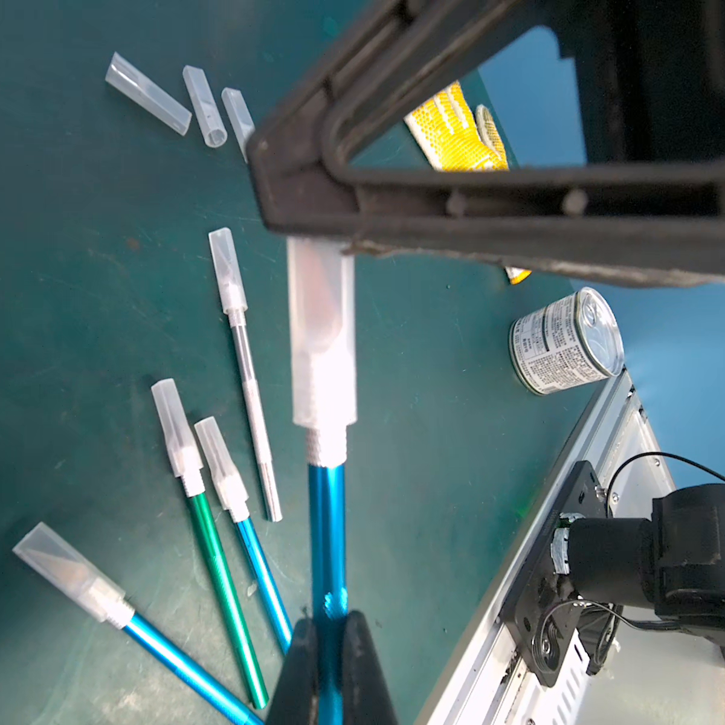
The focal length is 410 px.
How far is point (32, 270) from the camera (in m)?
0.16
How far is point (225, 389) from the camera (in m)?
0.20
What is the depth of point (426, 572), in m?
0.25
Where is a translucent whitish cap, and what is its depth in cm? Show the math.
Location: (49, 554)
Endpoints: (26, 535), (128, 620)
Apparent size = sqrt((128 - 26)^2 + (620 - 535)^2) = 133 px
True size: about 4.7 cm
Distance from the camera = focal length * true size / apparent size = 410 * 4.7 / 133 = 14.5 cm
